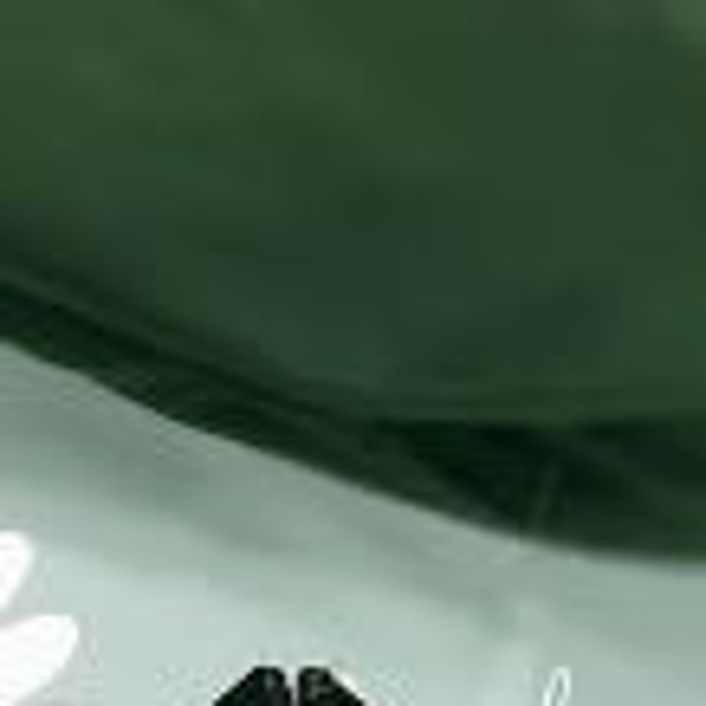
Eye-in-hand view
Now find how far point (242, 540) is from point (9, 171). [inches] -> 3.5 inches
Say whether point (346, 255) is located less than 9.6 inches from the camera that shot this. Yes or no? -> no
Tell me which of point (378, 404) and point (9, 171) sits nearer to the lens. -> point (9, 171)
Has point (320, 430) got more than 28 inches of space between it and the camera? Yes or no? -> no
